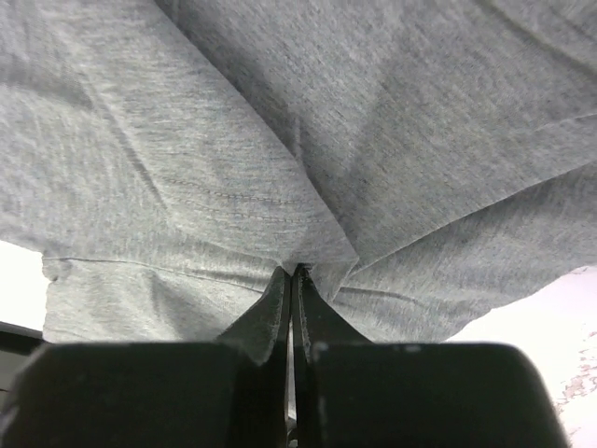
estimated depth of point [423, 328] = 18.6 cm
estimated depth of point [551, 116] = 11.6 cm
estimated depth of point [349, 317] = 18.6 cm
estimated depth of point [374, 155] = 13.4 cm
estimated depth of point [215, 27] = 11.3 cm
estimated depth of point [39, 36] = 12.1 cm
